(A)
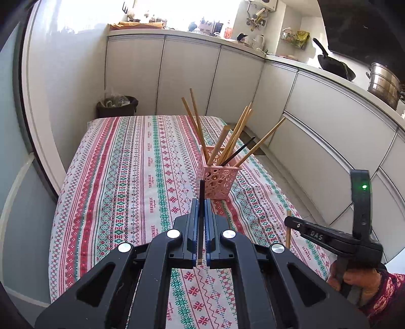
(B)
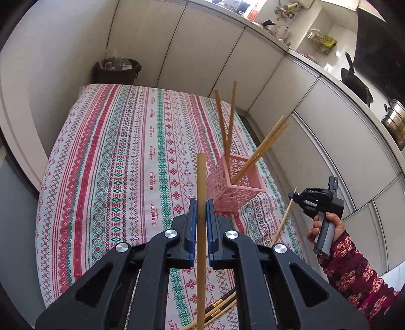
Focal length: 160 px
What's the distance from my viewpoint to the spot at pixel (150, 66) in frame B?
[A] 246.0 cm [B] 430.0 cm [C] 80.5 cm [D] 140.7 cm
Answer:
[C]
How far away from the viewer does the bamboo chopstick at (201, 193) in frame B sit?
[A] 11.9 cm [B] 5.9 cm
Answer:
[A]
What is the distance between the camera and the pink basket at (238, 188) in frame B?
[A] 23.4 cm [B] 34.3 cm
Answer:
[A]
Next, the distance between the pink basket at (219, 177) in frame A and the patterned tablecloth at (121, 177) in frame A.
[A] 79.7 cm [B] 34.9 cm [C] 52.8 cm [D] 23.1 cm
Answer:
[D]
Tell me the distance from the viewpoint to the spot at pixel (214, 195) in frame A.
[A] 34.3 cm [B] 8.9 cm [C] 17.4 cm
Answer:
[A]
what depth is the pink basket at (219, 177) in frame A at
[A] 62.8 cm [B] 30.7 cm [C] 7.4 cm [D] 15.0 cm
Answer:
[B]
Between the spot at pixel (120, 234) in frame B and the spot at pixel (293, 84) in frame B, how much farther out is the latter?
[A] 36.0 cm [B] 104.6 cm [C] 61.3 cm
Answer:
[C]
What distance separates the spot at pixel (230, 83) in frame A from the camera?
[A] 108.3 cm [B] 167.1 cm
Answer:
[A]
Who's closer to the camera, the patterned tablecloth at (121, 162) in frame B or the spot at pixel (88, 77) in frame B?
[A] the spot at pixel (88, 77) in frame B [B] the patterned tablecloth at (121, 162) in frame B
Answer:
[B]
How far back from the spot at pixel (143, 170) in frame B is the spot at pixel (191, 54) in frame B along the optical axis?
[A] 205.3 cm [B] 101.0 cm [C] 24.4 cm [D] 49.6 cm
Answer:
[D]
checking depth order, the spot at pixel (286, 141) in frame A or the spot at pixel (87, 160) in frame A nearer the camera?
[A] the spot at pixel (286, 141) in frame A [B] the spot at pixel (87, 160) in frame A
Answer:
[B]
